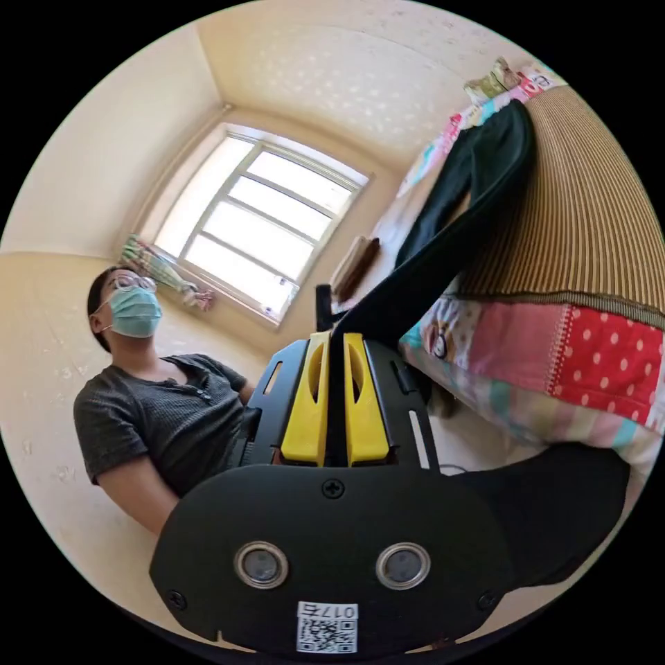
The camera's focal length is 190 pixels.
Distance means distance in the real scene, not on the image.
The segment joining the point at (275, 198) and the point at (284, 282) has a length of 1.2 m.
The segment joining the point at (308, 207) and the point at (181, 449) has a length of 2.7 m.
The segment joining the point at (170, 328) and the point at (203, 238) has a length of 1.5 m.
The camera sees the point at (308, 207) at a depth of 2.1 m.
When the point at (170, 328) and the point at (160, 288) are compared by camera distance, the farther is the point at (160, 288).
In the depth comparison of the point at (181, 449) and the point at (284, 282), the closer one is the point at (181, 449).
